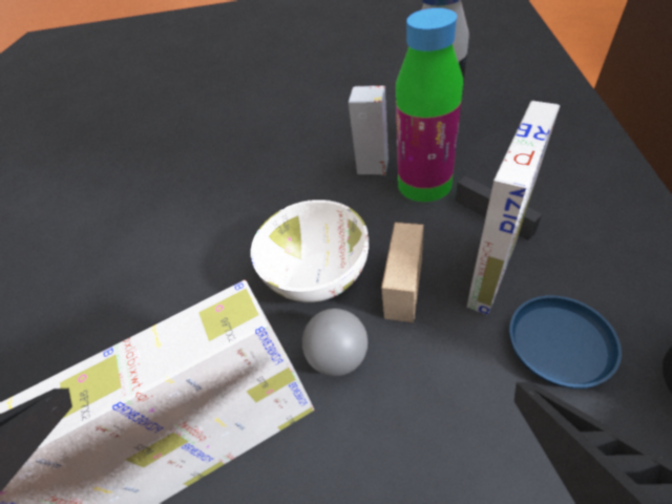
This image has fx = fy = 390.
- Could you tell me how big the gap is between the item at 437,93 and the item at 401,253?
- roughly 0.062 m
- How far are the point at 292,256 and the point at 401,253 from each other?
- roughly 0.092 m
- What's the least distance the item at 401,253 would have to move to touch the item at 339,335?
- roughly 0.020 m
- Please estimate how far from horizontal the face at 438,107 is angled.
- roughly 90°
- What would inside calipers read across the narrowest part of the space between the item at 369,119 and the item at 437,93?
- roughly 0.014 m
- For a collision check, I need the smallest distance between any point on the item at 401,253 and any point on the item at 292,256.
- roughly 0.015 m
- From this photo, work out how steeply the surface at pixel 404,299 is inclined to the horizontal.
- roughly 90°
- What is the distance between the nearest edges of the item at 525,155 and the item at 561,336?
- roughly 0.014 m
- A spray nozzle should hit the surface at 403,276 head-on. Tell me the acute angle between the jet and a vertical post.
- roughly 0°
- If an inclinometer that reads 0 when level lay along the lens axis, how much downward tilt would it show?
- roughly 50°
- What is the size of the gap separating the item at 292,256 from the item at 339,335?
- roughly 0.010 m
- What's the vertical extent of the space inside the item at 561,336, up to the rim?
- roughly 0.007 m
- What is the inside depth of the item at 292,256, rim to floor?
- roughly 0.037 m
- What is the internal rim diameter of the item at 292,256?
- roughly 0.077 m
